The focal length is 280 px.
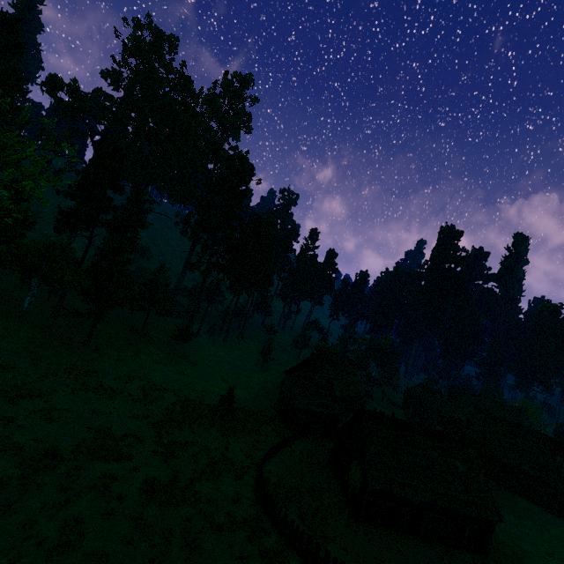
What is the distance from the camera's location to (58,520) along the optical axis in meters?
14.3

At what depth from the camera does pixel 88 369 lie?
31.9m

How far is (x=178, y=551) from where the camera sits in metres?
14.4

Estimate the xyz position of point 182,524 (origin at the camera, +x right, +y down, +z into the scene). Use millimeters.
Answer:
(-5652, 13842, 16078)

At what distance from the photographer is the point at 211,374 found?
1667 inches

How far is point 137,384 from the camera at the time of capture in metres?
32.1

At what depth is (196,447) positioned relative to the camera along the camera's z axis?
24.5 metres

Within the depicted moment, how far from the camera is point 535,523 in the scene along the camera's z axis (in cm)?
3119

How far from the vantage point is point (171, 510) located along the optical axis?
17.1 meters

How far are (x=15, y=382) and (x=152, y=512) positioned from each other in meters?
18.9

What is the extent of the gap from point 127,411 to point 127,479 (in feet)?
29.5

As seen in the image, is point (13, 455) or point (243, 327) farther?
point (243, 327)

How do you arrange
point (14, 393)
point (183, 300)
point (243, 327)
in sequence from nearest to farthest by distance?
point (14, 393)
point (243, 327)
point (183, 300)

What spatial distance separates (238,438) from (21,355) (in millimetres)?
23974

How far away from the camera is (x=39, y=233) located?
223 ft

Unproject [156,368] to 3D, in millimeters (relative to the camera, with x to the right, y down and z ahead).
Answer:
(-17200, 11889, 38625)

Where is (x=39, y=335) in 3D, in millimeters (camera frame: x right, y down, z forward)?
(-28276, 6210, 32844)

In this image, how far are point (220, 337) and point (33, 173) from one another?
4553 cm

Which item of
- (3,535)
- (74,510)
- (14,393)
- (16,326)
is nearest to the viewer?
(3,535)

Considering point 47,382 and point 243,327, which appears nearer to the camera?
point 47,382

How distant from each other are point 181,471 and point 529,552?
1288 inches

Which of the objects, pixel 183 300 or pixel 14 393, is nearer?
pixel 14 393

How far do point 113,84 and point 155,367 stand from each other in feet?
189
